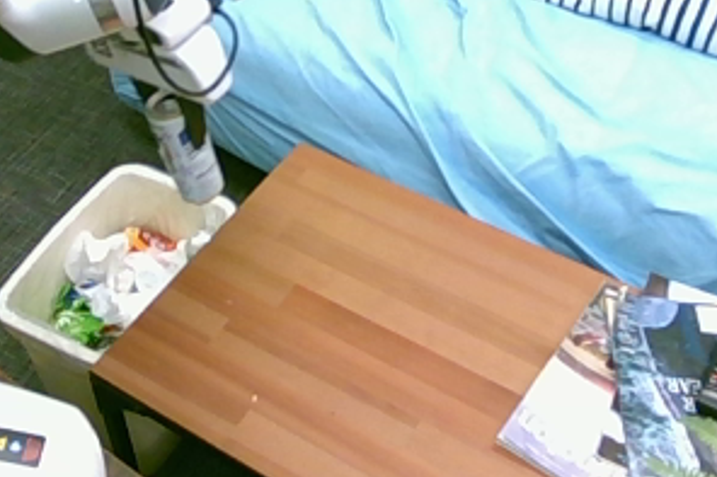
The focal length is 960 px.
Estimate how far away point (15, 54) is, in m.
0.86
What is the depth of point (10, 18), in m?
0.82
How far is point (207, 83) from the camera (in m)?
0.98
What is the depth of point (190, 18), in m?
0.95
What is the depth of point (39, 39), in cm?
85.3
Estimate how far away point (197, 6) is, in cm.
95.9
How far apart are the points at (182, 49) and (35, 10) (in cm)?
17.0
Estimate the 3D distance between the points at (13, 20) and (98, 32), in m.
0.08
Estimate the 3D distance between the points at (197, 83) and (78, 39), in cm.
15.1
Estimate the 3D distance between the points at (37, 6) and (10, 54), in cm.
5.3
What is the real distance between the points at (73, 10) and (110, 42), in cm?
21.1
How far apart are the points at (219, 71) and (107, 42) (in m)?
0.15
